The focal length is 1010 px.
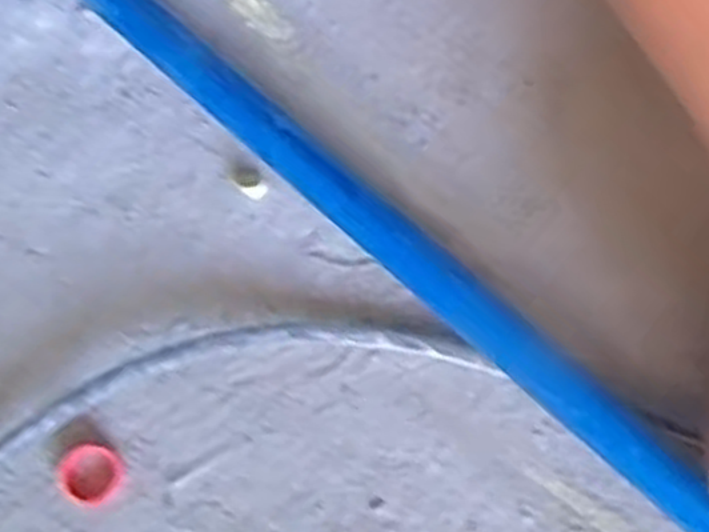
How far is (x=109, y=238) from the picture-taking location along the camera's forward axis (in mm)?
384

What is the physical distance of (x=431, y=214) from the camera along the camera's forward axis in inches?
14.78

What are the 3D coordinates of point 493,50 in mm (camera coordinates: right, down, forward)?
(54, -84, 390)

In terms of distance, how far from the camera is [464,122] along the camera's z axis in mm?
385

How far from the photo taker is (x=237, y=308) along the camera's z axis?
37.3 cm

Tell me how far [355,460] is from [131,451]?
7.9cm

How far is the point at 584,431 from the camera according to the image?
0.331 metres

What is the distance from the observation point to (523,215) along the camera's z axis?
37.4 centimetres

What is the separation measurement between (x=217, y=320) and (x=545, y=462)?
0.421 ft

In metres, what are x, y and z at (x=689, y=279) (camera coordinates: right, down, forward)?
(0.121, 0.005, 0.359)

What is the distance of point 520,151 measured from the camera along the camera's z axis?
38.0cm

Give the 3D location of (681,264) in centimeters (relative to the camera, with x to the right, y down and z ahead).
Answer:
(11.9, -0.1, 36.1)

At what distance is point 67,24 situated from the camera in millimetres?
407

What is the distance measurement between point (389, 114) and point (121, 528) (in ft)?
0.588

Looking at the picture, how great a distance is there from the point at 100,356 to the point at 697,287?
217 millimetres

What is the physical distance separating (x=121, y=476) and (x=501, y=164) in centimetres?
17.8

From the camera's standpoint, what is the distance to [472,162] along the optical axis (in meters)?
0.381
